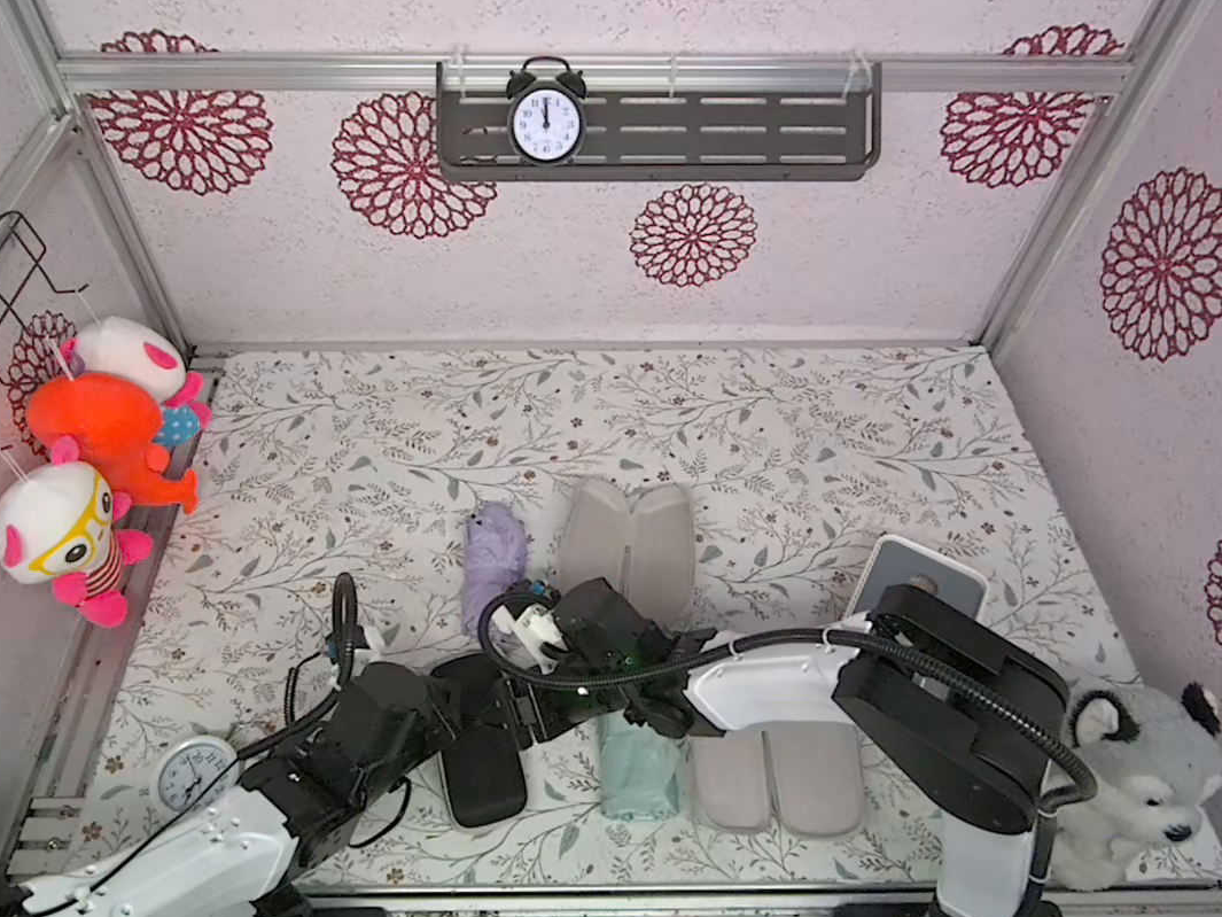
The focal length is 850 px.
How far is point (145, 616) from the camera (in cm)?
97.4
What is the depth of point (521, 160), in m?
0.922
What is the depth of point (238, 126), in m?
1.017
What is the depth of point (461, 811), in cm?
80.2
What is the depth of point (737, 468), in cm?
110.7
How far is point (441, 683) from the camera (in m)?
0.894
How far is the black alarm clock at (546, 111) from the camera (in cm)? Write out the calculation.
Real size ≈ 12.0 cm
Edge pixels: (546, 56), (546, 166)
Apparent size = 166 - 56 = 110 px
Depth = focal length × real size / apparent size = 850 × 12.0 / 110 = 92.7 cm
